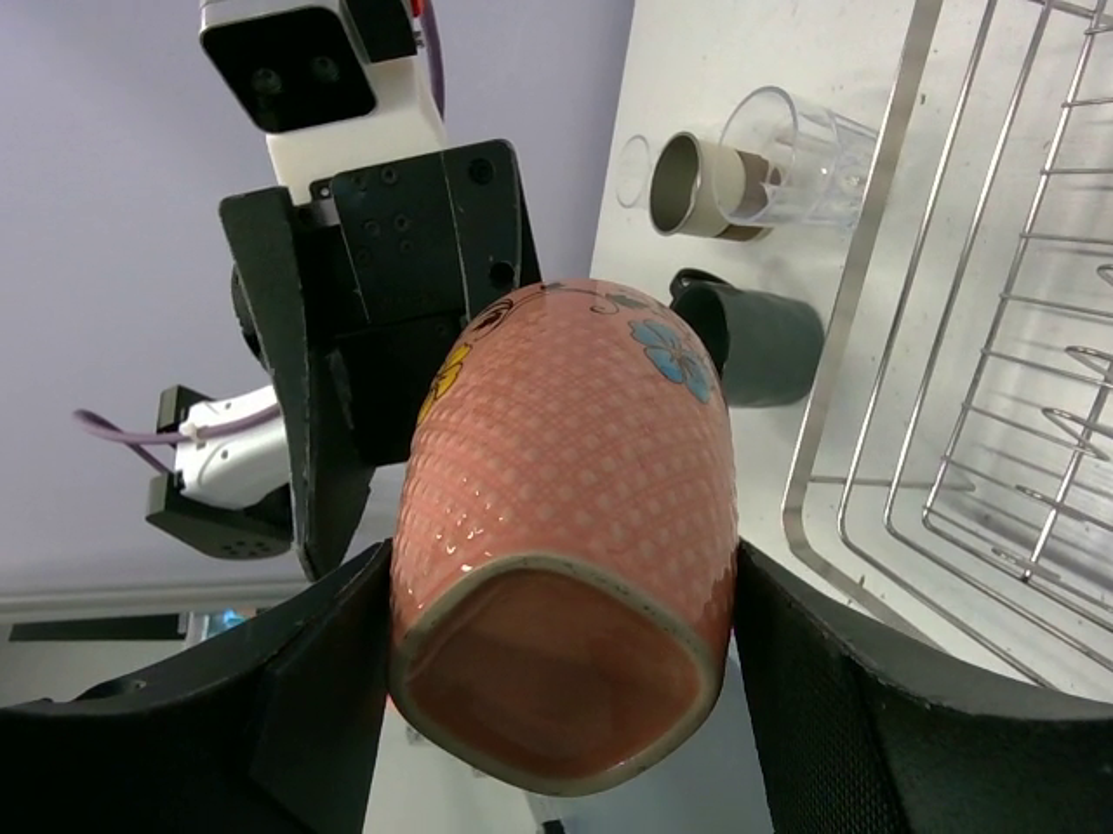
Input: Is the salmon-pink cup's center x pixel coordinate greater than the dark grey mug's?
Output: no
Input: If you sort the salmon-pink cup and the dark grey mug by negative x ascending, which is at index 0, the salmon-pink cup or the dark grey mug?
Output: the dark grey mug
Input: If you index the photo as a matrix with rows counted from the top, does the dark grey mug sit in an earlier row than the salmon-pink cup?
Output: yes
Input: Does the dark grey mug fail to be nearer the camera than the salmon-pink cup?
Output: yes
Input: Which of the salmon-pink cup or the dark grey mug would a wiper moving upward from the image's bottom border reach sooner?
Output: the salmon-pink cup
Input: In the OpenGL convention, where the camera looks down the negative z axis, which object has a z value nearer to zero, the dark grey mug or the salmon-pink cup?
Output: the salmon-pink cup
